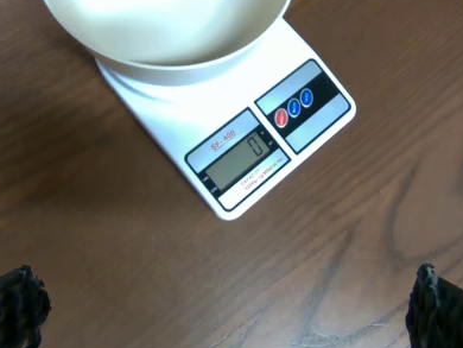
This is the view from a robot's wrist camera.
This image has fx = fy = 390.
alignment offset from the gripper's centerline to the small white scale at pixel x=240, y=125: right 8 millimetres / down 39 millimetres
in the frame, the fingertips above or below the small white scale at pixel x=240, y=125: below
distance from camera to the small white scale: 307 millimetres
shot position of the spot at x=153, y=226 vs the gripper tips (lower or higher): higher
